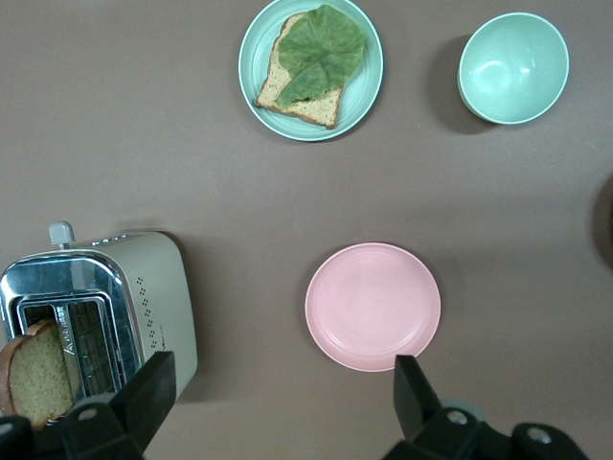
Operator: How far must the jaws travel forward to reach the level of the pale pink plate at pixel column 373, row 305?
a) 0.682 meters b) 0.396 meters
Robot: b
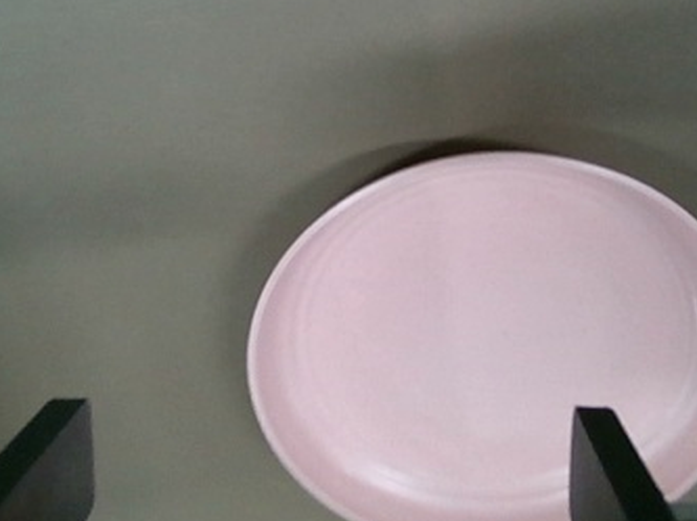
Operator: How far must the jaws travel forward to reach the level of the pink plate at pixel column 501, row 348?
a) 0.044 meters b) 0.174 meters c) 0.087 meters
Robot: b
